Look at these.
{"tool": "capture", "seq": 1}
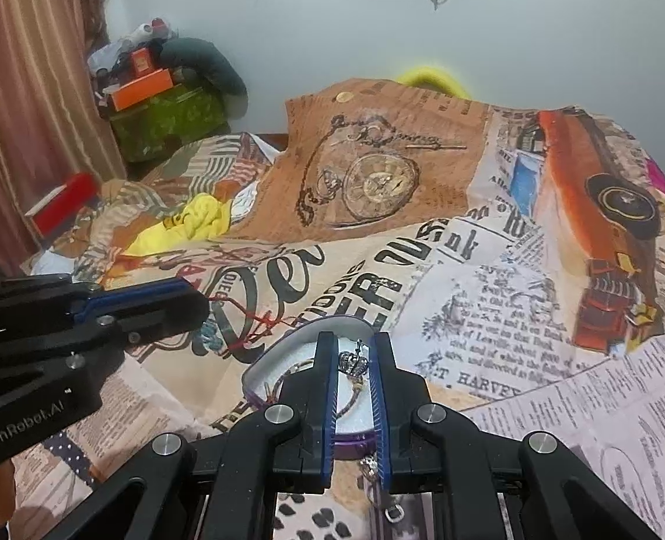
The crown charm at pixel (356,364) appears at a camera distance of 241 millimeters.
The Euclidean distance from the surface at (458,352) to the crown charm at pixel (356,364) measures 82 millimeters.
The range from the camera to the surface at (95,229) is 809 millimeters.
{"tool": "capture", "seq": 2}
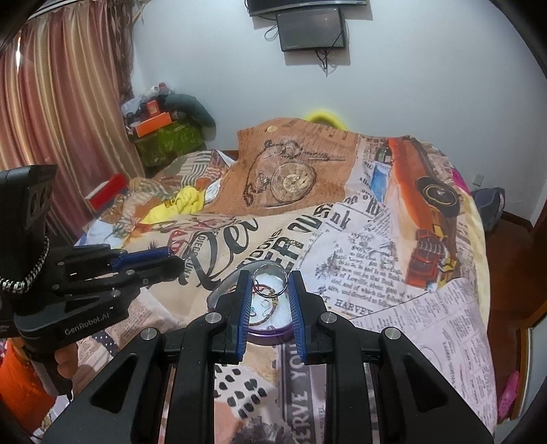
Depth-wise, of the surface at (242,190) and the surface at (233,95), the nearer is the surface at (242,190).
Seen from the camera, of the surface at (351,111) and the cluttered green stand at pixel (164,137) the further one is the cluttered green stand at pixel (164,137).
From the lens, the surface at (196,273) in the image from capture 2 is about 318 millimeters away.
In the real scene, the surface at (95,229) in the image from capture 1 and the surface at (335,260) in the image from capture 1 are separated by 768 millimeters, point to point.
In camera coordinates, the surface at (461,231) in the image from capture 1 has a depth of 387 millimeters.
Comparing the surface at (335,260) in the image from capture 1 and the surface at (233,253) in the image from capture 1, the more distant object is the surface at (233,253) in the image from capture 1.
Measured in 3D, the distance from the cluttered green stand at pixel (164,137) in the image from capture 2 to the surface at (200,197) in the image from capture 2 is 1011 millimeters.
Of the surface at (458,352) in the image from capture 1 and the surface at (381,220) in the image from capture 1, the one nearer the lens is the surface at (458,352) in the image from capture 1.
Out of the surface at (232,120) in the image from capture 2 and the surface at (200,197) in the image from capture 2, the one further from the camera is the surface at (232,120) in the image from capture 2.
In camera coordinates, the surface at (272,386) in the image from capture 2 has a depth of 162 millimeters.
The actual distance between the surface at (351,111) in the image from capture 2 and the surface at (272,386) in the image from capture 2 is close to 1398 millimeters.
